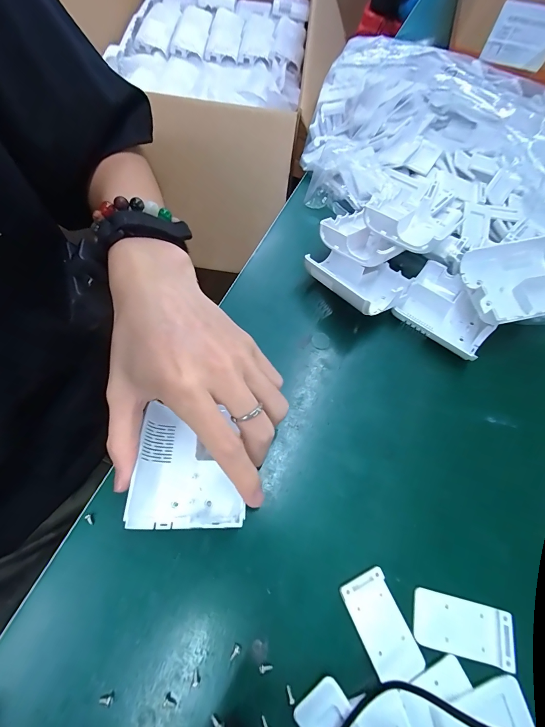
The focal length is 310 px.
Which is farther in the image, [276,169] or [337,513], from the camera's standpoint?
[276,169]

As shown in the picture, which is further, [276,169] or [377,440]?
[276,169]

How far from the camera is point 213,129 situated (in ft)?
1.20

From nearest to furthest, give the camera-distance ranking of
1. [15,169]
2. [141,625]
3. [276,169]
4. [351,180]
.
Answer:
[141,625], [15,169], [351,180], [276,169]

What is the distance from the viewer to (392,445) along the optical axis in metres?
0.24

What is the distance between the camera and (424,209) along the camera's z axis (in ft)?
0.97

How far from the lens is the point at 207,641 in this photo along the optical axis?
18.1 cm

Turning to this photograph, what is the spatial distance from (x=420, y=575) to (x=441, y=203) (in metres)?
0.33

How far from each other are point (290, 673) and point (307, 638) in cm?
1.8

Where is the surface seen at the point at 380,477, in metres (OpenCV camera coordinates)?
(0.078, 0.082, 0.227)

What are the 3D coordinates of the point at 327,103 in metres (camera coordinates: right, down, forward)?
(0.066, -0.314, 0.379)

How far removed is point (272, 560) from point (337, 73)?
0.52m

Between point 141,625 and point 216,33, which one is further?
point 216,33

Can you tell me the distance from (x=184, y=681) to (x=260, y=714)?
0.144ft

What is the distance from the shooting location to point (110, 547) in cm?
19.8

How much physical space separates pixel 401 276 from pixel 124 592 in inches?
12.26

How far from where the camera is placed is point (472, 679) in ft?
0.59

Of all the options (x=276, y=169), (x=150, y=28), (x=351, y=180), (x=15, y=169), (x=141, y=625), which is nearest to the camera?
(x=141, y=625)

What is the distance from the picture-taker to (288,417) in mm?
240

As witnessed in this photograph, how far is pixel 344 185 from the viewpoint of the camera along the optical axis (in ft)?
1.12

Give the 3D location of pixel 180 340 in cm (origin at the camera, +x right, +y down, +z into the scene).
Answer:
(-5.2, -1.3, 17.8)

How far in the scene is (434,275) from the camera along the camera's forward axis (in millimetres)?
294

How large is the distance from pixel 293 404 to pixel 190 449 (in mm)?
83
